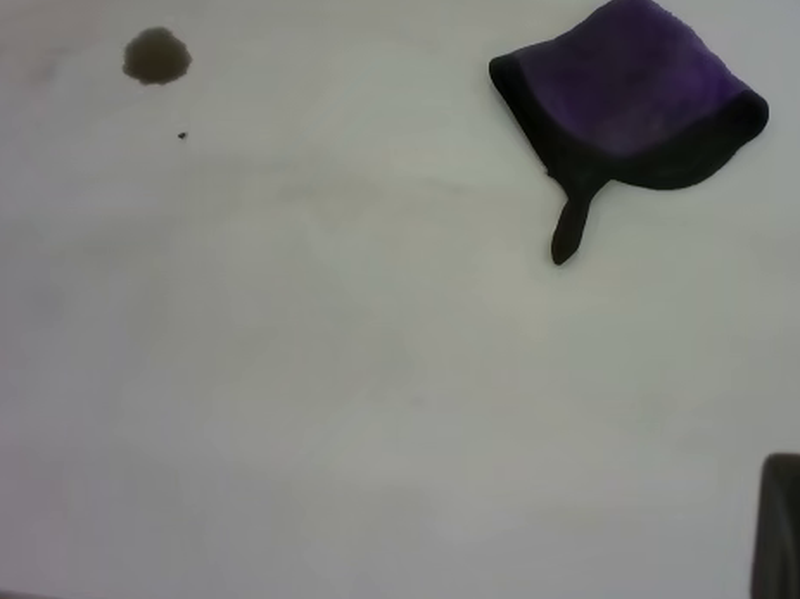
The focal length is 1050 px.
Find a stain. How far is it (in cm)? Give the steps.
Location: (156, 57)
Edges: (125, 56), (190, 56)
Apparent span = 190 - 125 = 65 px
True span: about 3.6 cm
Distance from the camera = focal length * true span / apparent span = 1050 * 3.6 / 65 = 58.2 cm
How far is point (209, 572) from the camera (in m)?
0.451
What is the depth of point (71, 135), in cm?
56.5
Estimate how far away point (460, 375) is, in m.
0.502
